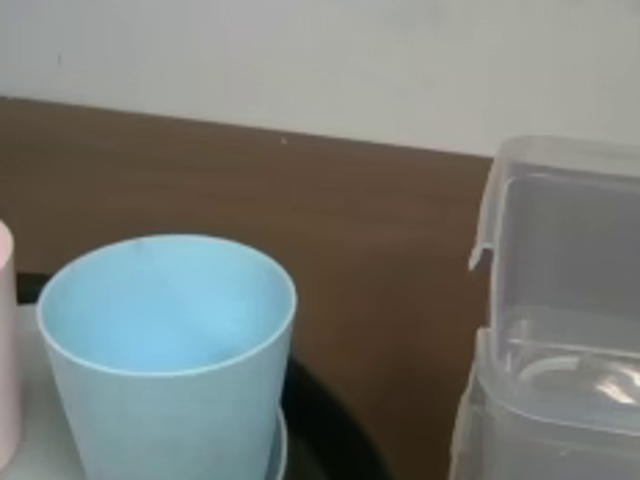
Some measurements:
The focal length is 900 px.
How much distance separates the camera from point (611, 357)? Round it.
Approx. 41 cm.
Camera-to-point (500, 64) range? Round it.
Approx. 59 cm.
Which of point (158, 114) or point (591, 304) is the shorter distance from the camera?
Point (591, 304).
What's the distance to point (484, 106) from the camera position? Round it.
Approx. 61 cm.
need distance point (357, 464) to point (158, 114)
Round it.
Approx. 40 cm.
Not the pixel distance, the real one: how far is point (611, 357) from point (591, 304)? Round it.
Approx. 3 cm.
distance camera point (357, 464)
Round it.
Approx. 33 cm.
